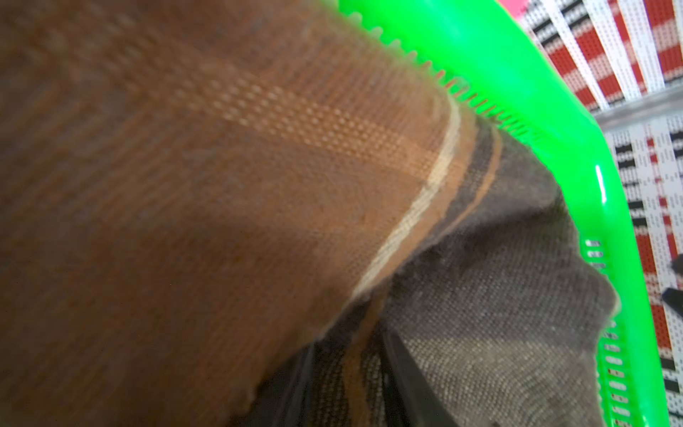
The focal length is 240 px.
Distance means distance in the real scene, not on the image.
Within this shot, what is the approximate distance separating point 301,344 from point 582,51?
0.585m

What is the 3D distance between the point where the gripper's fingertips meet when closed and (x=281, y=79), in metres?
0.090

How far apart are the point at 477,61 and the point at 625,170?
0.645 meters

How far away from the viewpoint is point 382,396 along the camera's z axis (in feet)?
0.271

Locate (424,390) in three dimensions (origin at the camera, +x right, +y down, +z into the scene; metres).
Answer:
(0.022, 0.045, 0.064)

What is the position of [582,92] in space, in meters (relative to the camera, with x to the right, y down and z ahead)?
(0.460, -0.213, 0.458)

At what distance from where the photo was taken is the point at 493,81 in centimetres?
11.3

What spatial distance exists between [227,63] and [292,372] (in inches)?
3.23

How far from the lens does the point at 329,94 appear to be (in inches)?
2.54

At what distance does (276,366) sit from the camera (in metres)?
0.083

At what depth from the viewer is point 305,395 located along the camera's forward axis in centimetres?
7.9

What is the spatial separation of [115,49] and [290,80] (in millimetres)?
34

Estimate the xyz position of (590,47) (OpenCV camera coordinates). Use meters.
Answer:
(0.399, -0.247, 0.384)

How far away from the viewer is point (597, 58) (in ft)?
1.303

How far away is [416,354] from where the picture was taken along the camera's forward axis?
99 mm

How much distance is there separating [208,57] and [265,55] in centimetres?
1.2

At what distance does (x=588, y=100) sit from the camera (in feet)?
1.550

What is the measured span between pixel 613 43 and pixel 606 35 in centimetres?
2.5

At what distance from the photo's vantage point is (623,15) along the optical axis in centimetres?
33.9
